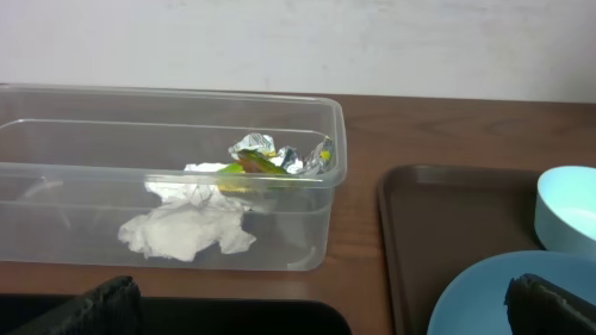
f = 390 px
- the spot at [261, 8] or the spot at [206, 136] in front: the spot at [206, 136]
- the spot at [467, 84] distance from lens: 59 centimetres
- the spot at [514, 160] depth value: 45 centimetres
- depth reading for the spot at [72, 255]: 31 centimetres
- depth of the spot at [7, 23]: 57 centimetres
